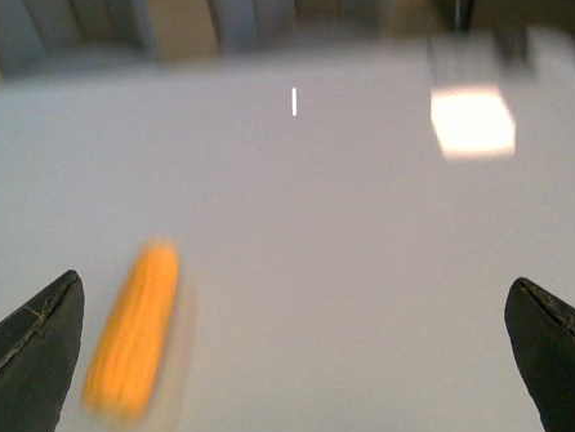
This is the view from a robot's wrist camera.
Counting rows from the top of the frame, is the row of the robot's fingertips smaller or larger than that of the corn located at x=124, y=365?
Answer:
smaller
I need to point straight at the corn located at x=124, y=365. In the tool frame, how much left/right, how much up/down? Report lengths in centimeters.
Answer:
left by 10.0 centimeters; down by 23.2 centimeters
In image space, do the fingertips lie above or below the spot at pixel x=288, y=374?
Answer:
above
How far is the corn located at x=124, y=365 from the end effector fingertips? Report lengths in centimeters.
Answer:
30.8 centimeters
